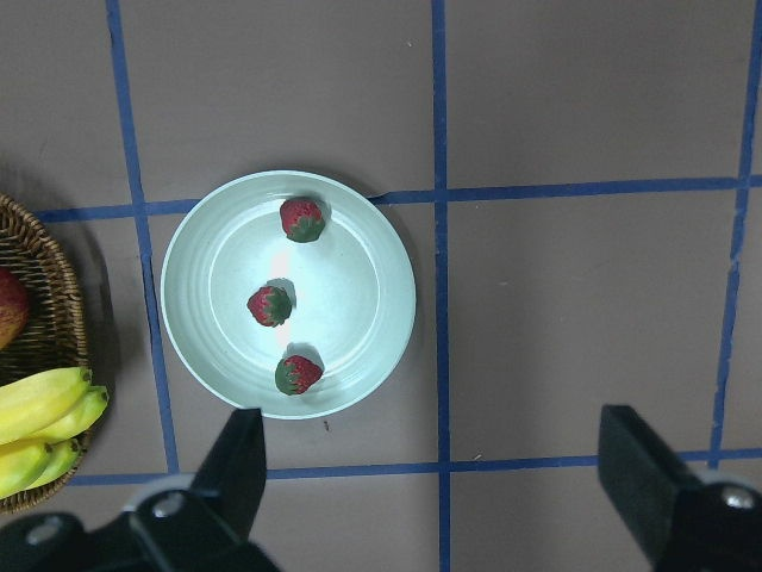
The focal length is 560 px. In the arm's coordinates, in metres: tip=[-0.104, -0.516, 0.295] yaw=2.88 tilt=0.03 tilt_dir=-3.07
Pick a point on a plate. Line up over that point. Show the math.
Plate: pixel (376, 280)
Where the gripper would land: (404, 265)
Offset right in the picture ≈ -0.022 m
Offset up in the picture ≈ -0.014 m
Picture right, in the arm's axes = (cos(yaw), sin(yaw)) = (cos(2.88), sin(2.88)) = (-0.966, 0.259)
Picture up, in the arm's axes = (-sin(yaw), cos(yaw)) = (-0.259, -0.966)
Move = offset right × picture right + offset up × picture up = -0.022 × (-0.966, 0.259) + (-0.014) × (-0.259, -0.966) = (0.025, 0.008) m
Target = tip + move = (-0.104, -0.516) + (0.025, 0.008) = (-0.079, -0.508) m
Distance to move = √(0.025² + 0.008²) = 0.026 m
Lined up before moving (within 0.02 m)? 0.026 ≥ 0.02, so no
